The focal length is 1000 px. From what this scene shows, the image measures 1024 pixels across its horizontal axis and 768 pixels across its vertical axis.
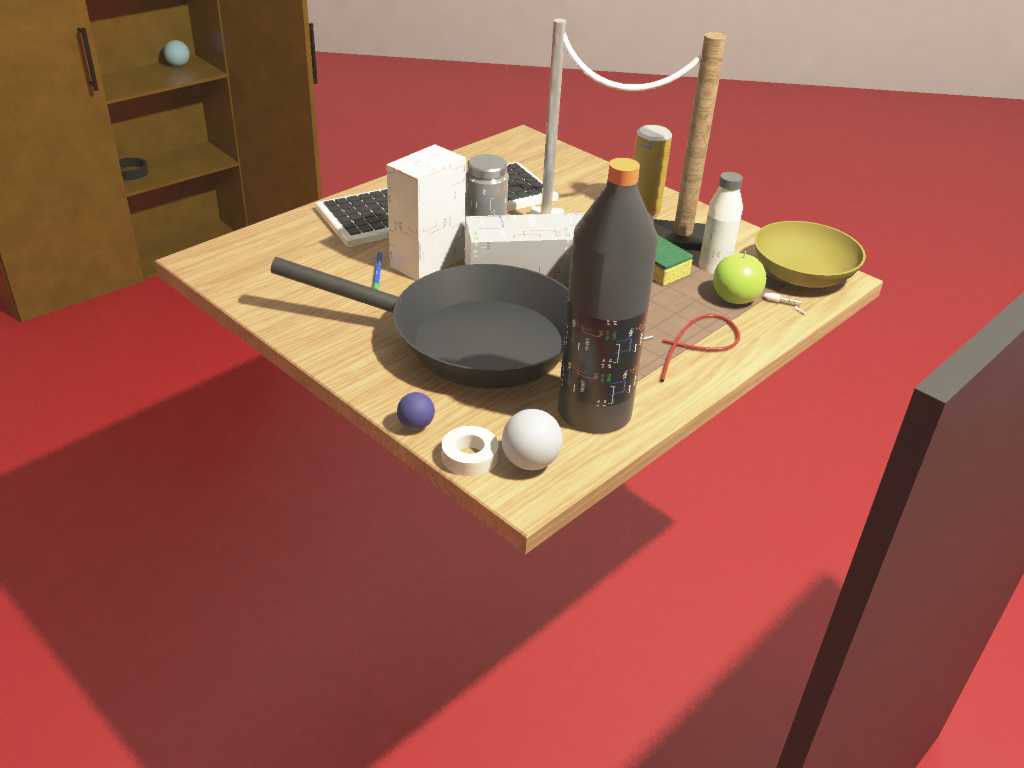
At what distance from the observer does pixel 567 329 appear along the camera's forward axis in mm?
1092

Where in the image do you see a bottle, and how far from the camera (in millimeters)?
(722,222), 1386 millimeters

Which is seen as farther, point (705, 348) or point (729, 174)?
point (729, 174)

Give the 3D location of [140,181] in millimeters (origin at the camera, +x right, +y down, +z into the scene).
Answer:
(-1008, -550, 2711)

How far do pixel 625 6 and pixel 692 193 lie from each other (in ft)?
9.714

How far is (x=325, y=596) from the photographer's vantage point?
1.936 meters

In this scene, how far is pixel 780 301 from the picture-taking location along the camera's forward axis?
4.552 feet

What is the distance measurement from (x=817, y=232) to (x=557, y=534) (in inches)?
35.16

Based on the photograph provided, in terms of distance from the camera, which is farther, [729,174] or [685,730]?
[685,730]

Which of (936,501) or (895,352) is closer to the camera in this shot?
(936,501)

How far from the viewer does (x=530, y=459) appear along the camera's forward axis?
3.455 feet

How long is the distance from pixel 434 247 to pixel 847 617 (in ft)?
2.695

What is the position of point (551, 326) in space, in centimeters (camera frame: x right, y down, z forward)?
(5.2, -7.5, 130.3)

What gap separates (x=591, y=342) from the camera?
1.068 metres

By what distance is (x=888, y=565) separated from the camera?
702mm

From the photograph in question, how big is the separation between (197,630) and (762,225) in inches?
85.92

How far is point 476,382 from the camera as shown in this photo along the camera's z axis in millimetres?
1186

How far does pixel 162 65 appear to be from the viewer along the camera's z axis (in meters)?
2.702
